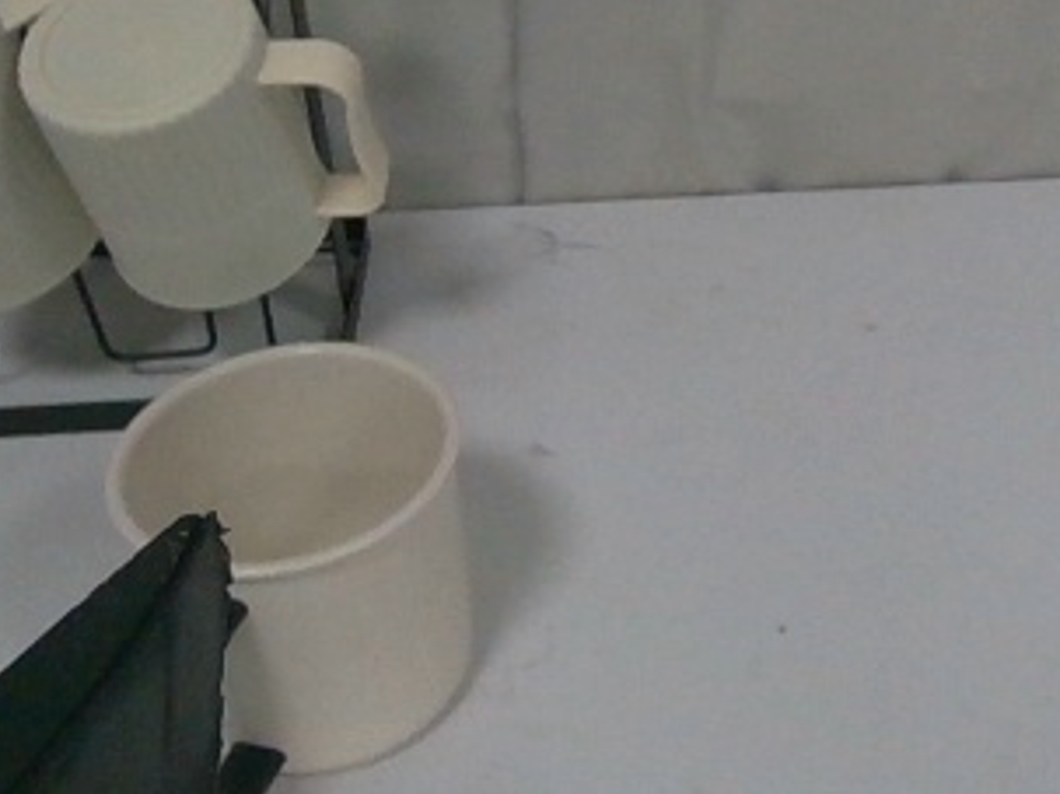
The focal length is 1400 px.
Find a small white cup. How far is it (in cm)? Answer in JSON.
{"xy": [162, 96], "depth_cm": 42.0}
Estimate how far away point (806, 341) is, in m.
0.56
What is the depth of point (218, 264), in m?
0.47
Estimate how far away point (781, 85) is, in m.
0.62
